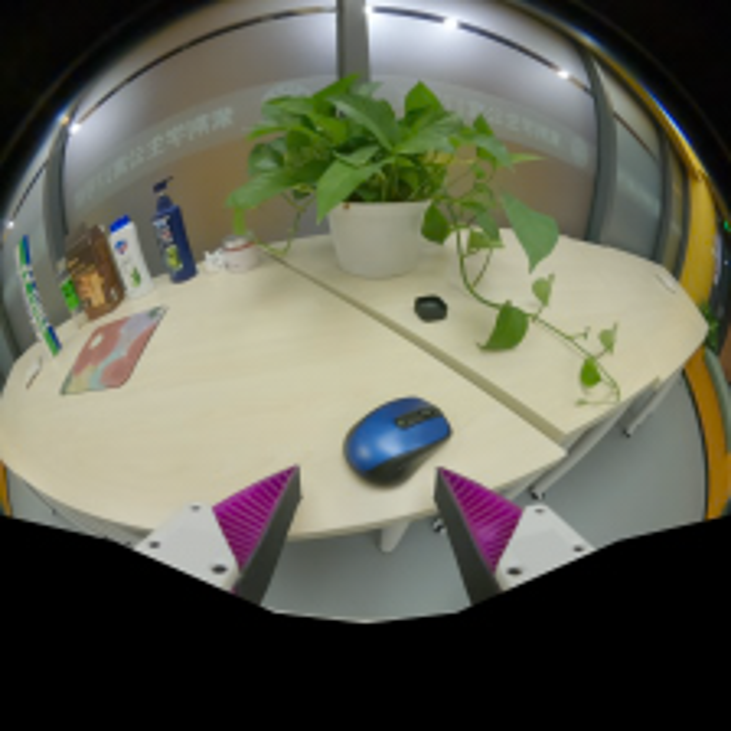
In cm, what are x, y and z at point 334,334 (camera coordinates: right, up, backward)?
(-3.9, 3.8, -35.4)

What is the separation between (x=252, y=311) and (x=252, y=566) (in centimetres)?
38.4

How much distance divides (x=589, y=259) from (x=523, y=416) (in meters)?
0.701

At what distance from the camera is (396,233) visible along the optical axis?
15.22 inches

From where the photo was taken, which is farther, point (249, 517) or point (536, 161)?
point (536, 161)

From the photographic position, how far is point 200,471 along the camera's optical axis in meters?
0.219

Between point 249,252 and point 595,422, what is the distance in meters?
0.621

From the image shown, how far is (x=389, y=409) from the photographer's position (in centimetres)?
22.9

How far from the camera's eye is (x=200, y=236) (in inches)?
24.48

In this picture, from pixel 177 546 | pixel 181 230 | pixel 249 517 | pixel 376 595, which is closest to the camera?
pixel 177 546

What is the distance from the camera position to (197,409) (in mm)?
272

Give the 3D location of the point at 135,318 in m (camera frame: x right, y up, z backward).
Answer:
(-0.460, 0.093, -0.422)

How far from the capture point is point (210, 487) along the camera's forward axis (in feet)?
0.684

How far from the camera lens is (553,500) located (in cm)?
84.3

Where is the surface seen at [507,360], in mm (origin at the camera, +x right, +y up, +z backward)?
(170, 5, -315)

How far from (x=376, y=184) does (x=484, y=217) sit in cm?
17.9

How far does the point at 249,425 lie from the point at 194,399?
0.087m

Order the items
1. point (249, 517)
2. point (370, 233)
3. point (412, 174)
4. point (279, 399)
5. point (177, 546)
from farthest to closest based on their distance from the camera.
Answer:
1. point (370, 233)
2. point (412, 174)
3. point (279, 399)
4. point (249, 517)
5. point (177, 546)

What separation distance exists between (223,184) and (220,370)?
0.546 metres

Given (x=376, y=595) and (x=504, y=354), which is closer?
(x=504, y=354)

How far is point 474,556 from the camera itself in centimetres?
7.9

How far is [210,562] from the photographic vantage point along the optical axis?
0.062 metres

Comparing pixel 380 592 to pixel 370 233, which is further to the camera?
pixel 380 592
